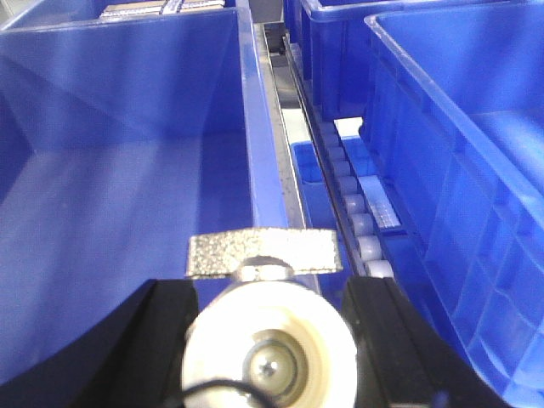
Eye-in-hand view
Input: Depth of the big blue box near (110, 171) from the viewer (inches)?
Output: 22.2 in
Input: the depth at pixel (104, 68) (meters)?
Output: 0.543 m
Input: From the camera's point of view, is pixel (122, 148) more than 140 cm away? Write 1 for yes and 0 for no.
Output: 0
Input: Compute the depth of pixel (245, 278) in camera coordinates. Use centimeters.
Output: 10.1 cm
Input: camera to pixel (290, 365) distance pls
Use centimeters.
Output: 9.2 cm
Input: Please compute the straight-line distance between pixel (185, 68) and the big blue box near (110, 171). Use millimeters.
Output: 170 mm
